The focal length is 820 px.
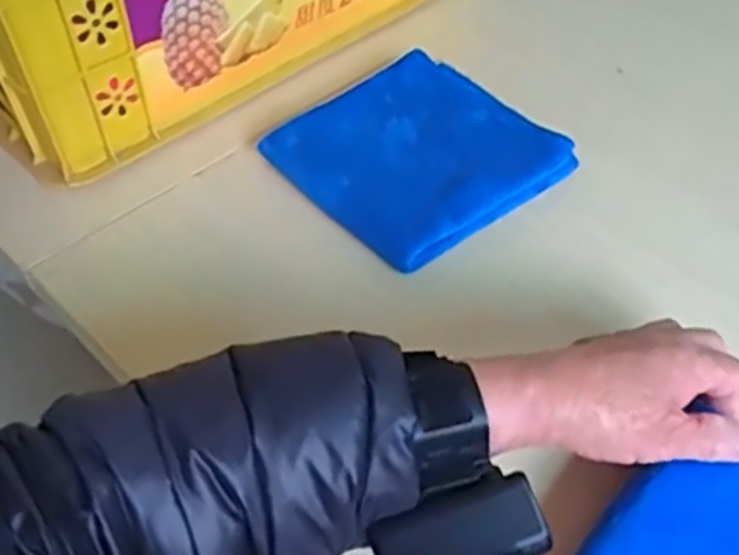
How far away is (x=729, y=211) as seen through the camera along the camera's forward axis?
56.8cm

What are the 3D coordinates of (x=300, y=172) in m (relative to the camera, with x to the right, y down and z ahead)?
(-0.047, -0.072, 0.566)

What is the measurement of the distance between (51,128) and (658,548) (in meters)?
0.463

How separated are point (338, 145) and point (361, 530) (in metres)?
0.316

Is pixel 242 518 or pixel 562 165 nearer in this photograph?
pixel 242 518

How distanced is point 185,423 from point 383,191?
274 millimetres

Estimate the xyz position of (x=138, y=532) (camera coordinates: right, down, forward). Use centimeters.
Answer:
(-8.5, 9.4, 30.5)

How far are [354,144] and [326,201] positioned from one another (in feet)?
0.181

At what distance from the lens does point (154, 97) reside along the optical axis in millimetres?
617

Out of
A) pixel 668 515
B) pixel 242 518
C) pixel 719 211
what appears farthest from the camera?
pixel 719 211

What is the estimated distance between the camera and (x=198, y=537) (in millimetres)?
304

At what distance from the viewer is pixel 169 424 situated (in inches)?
12.53

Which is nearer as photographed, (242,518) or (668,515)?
(242,518)

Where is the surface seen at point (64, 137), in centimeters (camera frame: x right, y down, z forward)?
(-21.1, -9.7, 57.6)

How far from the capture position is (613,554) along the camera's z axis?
1.167 ft

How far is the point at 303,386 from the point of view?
0.328 m

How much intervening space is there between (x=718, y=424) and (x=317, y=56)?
1.562 ft

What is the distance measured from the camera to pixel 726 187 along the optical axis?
0.584 metres

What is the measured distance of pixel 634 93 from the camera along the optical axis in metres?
0.658

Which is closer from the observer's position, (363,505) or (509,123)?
(363,505)

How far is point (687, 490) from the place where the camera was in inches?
14.54

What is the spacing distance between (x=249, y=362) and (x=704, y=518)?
213 mm

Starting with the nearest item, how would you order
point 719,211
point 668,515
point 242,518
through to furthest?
point 242,518, point 668,515, point 719,211
